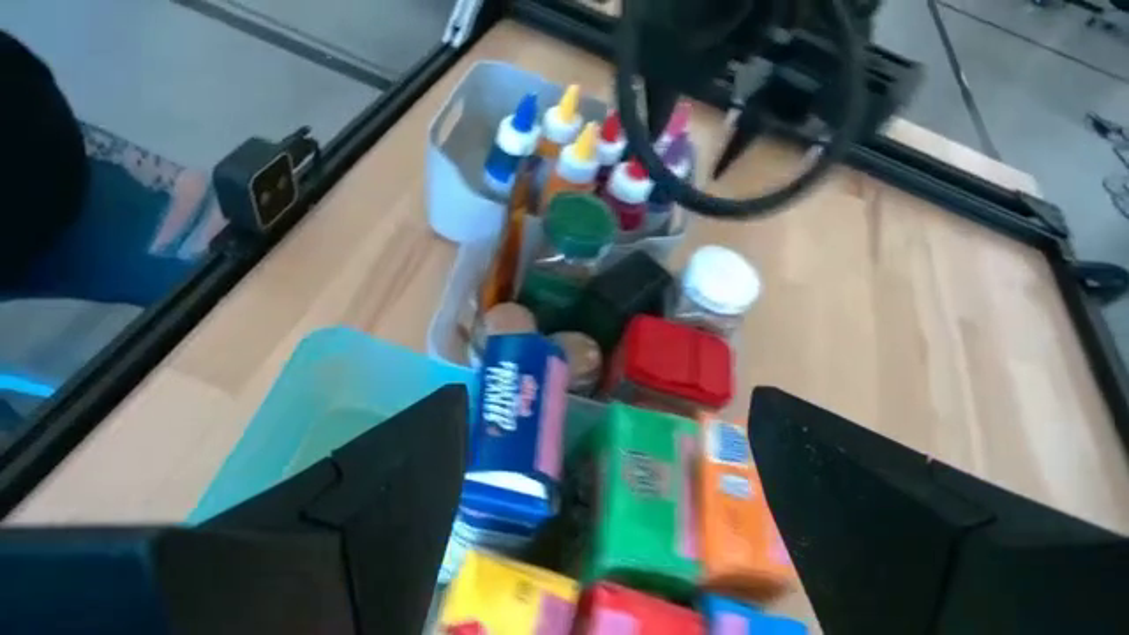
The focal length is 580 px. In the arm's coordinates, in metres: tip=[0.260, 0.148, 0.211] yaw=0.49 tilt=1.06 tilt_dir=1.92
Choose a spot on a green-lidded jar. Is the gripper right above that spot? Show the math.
Green-lidded jar: at (577, 223)
Going straight down, the gripper lands at: (512, 569)
Error right in the picture ~ 0.030 m
Error up in the picture ~ 0.197 m
Picture right, in the arm's axes = (cos(yaw), sin(yaw)) = (cos(0.49), sin(0.49)) = (0.882, 0.471)
Picture up, in the arm's axes = (-sin(yaw), cos(yaw)) = (-0.471, 0.882)
Move = error right * picture right + error up * picture up = 0.030 * (0.882, 0.471) + 0.197 * (-0.471, 0.882) = (-0.066, 0.188) m
Target = tip + move = (0.260, 0.148) + (-0.066, 0.188) = (0.194, 0.336) m
Distance to move = sqrt((-0.066)**2 + 0.188**2) = 0.199 m
Lined up (within 0.02 m)? 0.199 >= 0.02, so no
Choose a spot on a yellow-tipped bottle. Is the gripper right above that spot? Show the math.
Yellow-tipped bottle: at (561, 122)
Going straight down, the gripper lands at: (512, 569)
Error right in the picture ~ 0.022 m
Error up in the picture ~ 0.303 m
Picture right, in the arm's axes = (cos(yaw), sin(yaw)) = (cos(0.49), sin(0.49)) = (0.882, 0.471)
Picture up, in the arm's axes = (-sin(yaw), cos(yaw)) = (-0.471, 0.882)
Move = error right * picture right + error up * picture up = 0.022 * (0.882, 0.471) + 0.303 * (-0.471, 0.882) = (-0.123, 0.278) m
Target = tip + move = (0.260, 0.148) + (-0.123, 0.278) = (0.137, 0.426) m
Distance to move = sqrt((-0.123)**2 + 0.278**2) = 0.304 m
Lined up (within 0.02 m)? 0.304 >= 0.02, so no
